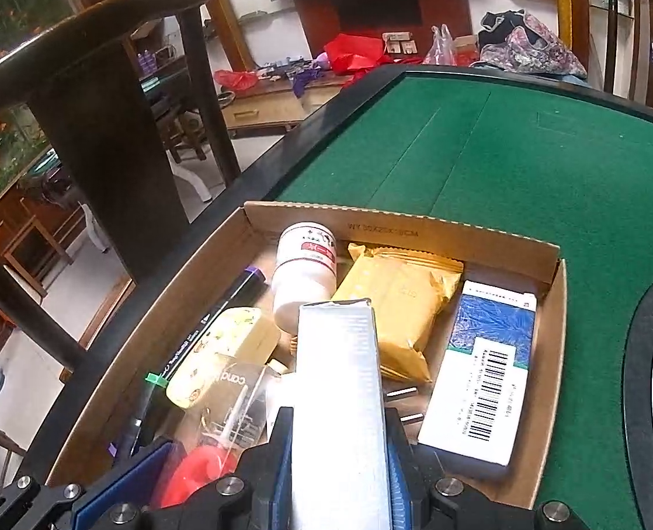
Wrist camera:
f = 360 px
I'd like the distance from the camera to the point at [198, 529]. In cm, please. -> 5.4 centimeters.
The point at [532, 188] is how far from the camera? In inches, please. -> 9.6 inches, roughly.
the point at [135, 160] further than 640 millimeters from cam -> no
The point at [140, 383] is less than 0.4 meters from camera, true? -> yes
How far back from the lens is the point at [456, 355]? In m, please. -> The point at [456, 355] sits about 0.128 meters away.
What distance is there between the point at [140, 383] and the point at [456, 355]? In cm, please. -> Straight line: 17.5 centimeters.
